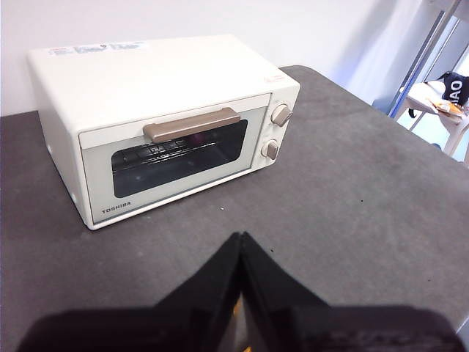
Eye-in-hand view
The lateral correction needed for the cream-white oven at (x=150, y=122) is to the left.
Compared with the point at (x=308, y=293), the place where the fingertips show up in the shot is higher.
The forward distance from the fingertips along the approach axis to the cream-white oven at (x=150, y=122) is 12.1 in.
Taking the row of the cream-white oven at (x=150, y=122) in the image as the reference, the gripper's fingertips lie below it.
